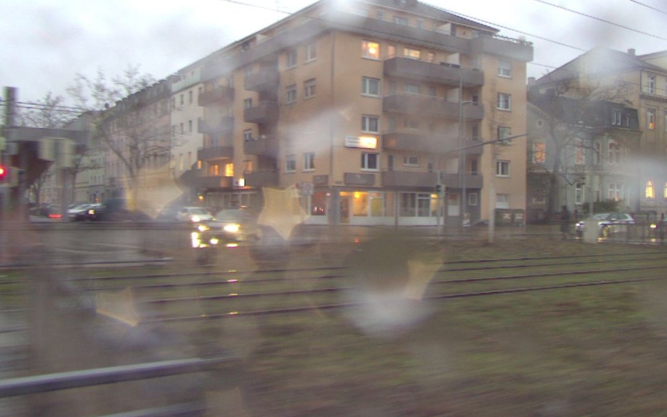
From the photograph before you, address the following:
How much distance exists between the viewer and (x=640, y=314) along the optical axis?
830 centimetres

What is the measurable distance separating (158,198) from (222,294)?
228ft

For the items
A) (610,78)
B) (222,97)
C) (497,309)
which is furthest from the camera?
(610,78)

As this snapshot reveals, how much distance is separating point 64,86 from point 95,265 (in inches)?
1090

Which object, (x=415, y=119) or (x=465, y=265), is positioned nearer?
(x=465, y=265)

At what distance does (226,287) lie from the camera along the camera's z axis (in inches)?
395

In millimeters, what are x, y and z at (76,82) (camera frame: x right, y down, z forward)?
(-15762, -7367, 35818)

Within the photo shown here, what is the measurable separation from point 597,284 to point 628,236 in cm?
1663

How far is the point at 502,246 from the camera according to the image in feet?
68.7

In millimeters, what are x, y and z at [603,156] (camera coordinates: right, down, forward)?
(26553, -5016, 62155)

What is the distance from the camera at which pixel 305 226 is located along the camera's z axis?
4459cm

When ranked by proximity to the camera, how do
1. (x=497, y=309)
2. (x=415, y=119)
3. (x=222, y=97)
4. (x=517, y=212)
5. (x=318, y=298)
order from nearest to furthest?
1. (x=497, y=309)
2. (x=318, y=298)
3. (x=415, y=119)
4. (x=517, y=212)
5. (x=222, y=97)

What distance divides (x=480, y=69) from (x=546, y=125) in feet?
29.8

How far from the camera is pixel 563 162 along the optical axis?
6052 cm

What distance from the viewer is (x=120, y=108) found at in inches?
1421

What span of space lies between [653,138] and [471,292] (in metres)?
68.6

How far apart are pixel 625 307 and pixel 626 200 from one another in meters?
63.9

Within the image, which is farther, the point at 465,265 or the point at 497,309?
the point at 465,265

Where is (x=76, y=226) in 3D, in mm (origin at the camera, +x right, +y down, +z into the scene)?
(-5401, 375, 12324)

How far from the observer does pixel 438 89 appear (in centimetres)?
5078

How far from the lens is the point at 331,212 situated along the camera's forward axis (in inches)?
1779

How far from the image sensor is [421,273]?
1271cm
